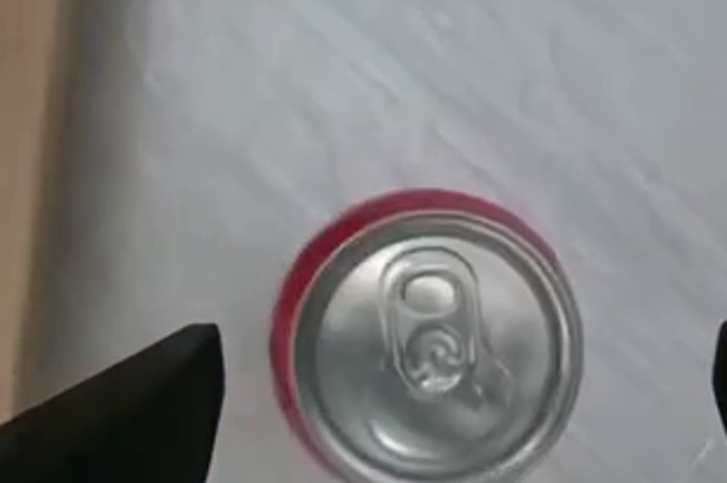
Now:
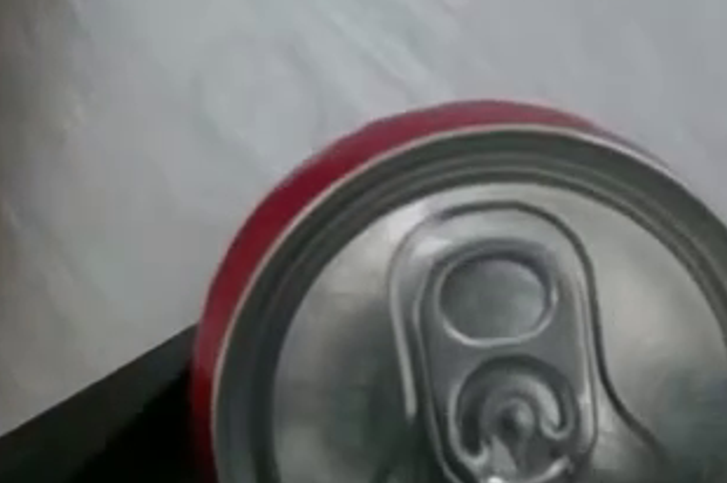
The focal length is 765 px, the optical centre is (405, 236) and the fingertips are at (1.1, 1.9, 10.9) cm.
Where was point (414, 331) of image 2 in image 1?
[388, 311]
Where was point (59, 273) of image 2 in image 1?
[141, 284]
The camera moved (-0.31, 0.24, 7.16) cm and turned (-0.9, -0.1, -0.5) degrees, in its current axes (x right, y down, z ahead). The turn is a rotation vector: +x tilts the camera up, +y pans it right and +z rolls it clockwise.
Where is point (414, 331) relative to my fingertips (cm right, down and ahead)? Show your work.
In image 1: (388, 311)
Lens distortion: small
Without the rotation = (388, 311) rotated by (0.9, 0.1, 0.5) degrees = (389, 299)
Disparity in y = 299 - 331 = -32 px
Pixels from centre = 299 - 236 = 63 px
Depth = (focal length * move down - pixels from centre * move ahead) / disparity = (765 * 0.24 - 63 * 7.16) / (-32) = (183.6 - 451.08) / (-32) = -267.48 / (-32) = 8.4 cm
Right of the camera = (x - centre x) * depth / focal length = (414 - 405) * 8.4 / 765 = 0.1 cm
Down from the camera = (y - centre y) * depth / focal length = (331 - 236) * 8.4 / 765 = 1.0 cm
Offset = (right, down, depth) - fingertips = (0.1, 1.0, 8.4) - (1.1, 1.9, 10.9) = (-1.0, -0.9, -2.5) cm
Between the fingers? maybe
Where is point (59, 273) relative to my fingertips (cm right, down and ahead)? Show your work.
In image 1: (141, 284)
Lens distortion: small
Without the rotation = (141, 284) rotated by (0.9, 0.1, 0.5) degrees = (142, 270)
Disparity in x = 142 - 59 = 83 px
Pixels from centre = 142 - 405 = -263 px
Depth = (focal length * move right - pixels from centre * move ahead) / disparity = (765 * (-0.31) - (-263) * 7.16) / 83 = (-237.15 - (-1883.08)) / 83 = 1645.93 / 83 = 19.8 cm
Right of the camera = (x - centre x) * depth / focal length = (59 - 405) * 19.8 / 765 = -9.0 cm
Down from the camera = (y - centre y) * depth / focal length = (273 - 236) * 19.8 / 765 = 1.0 cm
Offset = (right, down, depth) - fingertips = (-9.0, 1.0, 19.8) - (1.1, 1.9, 10.9) = (-10.1, -0.9, 8.9) cm
Between the fingers? no
